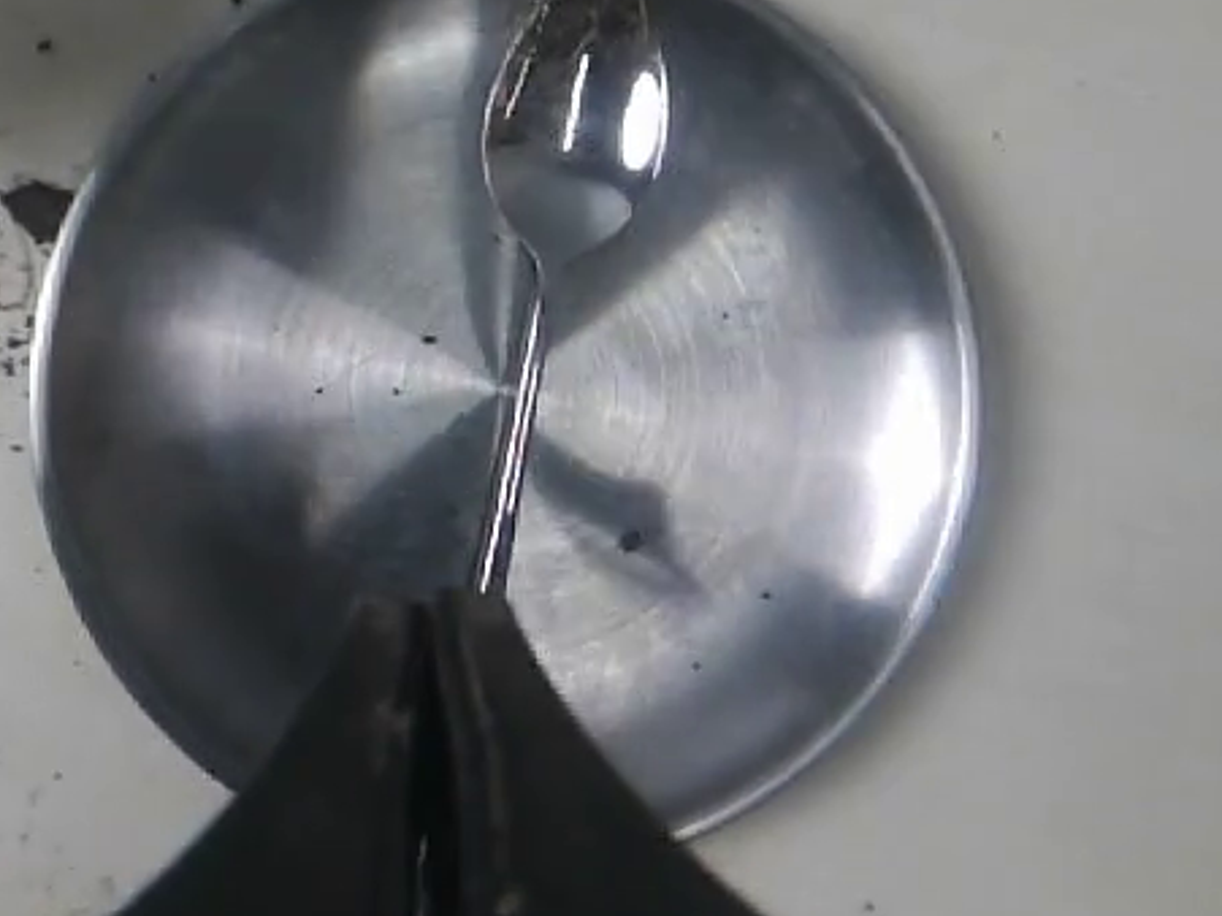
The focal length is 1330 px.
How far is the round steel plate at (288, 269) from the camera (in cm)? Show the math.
True size ≈ 19.8 cm
Edge pixels: (44, 321), (974, 417)
Apparent size = √((974 - 44)² + (417 - 321)²) = 935 px
Depth = focal length · true size / apparent size = 1330 · 19.8 / 935 = 28.2 cm
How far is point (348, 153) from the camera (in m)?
0.295
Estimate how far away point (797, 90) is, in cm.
28.8
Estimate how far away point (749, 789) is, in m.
0.281
